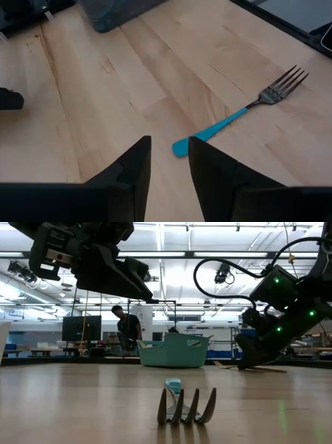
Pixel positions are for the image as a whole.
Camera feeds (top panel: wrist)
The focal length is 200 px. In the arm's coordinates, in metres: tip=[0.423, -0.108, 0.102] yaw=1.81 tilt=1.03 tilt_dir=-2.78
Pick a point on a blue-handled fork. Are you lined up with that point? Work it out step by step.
Blue-handled fork: at (236, 114)
Spot straight below the gripper: (188, 199)
Error right in the picture ≈ 0.064 m
Error up in the picture ≈ 0.086 m
Picture right, in the arm's axes = (cos(yaw), sin(yaw)) = (cos(1.81), sin(1.81)) = (-0.237, 0.972)
Picture up, in the arm's axes = (-sin(yaw), cos(yaw)) = (-0.972, -0.237)
Move = error right × picture right + error up × picture up = 0.064 × (-0.237, 0.972) + 0.086 × (-0.972, -0.237) = (-0.099, 0.042) m
New position = tip + move = (0.423, -0.108) + (-0.099, 0.042) = (0.324, -0.066) m
Length of the move = √((-0.099)² + 0.042²) = 0.108 m
Lined up (within 0.02 m)? 0.108 ≥ 0.02, so no
